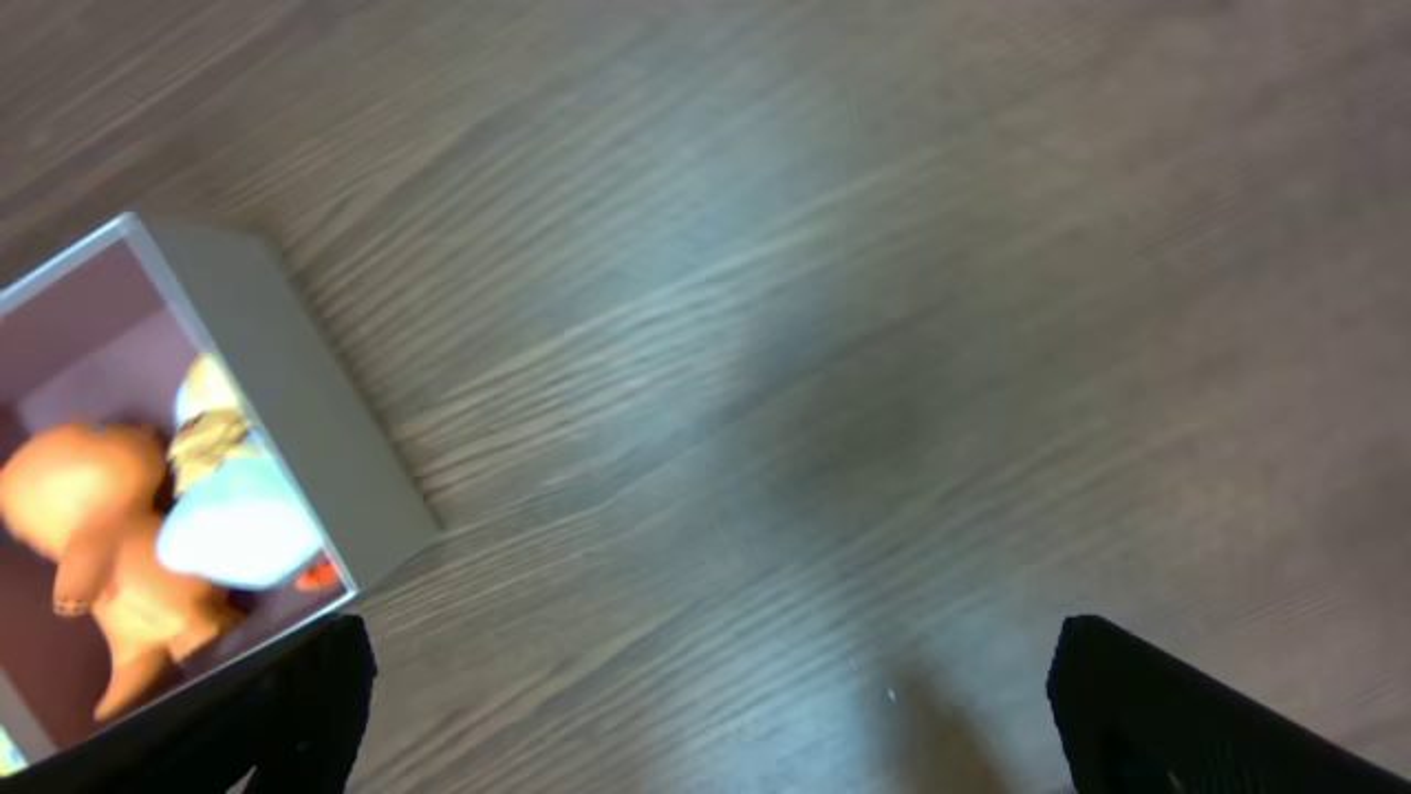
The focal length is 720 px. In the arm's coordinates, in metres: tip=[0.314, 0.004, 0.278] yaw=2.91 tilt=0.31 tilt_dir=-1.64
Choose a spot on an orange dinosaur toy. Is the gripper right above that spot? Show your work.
Orange dinosaur toy: pixel (84, 473)
Where the gripper would land: (730, 395)
Error right in the image ~ -0.326 m
Error up in the image ~ -0.039 m
Image right, in the arm's axes = (cos(yaw), sin(yaw)) = (cos(2.91), sin(2.91)) = (-0.973, 0.230)
Image up, in the arm's axes = (-sin(yaw), cos(yaw)) = (-0.230, -0.973)
Move = error right * image right + error up * image up = -0.326 * (-0.973, 0.230) + (-0.039) * (-0.230, -0.973) = (0.326, -0.037) m
New position = tip + move = (0.314, 0.004) + (0.326, -0.037) = (0.640, -0.033) m
Distance to move = sqrt(0.326**2 + (-0.037)**2) = 0.328 m
Lined up (within 0.02 m)? 0.328 >= 0.02, so no
